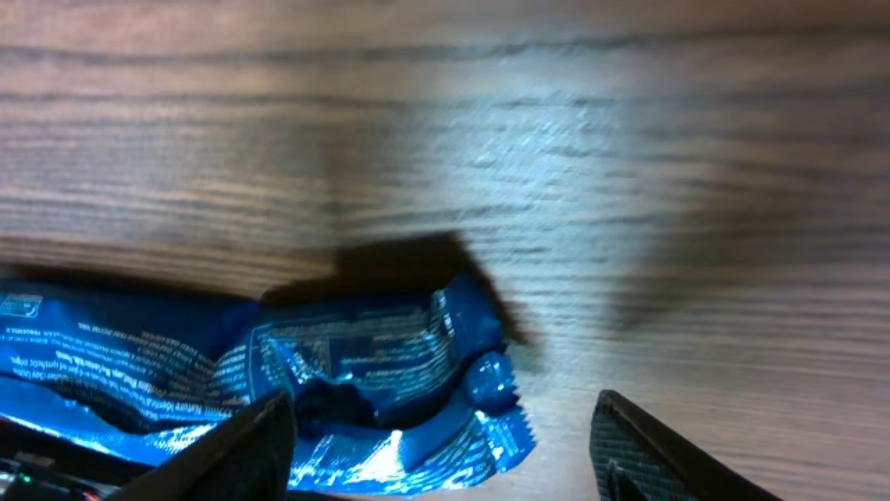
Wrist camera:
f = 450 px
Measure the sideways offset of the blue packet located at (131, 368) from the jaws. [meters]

0.081 m left.

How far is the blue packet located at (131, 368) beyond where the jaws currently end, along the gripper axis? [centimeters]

I'd say 2.1 cm.

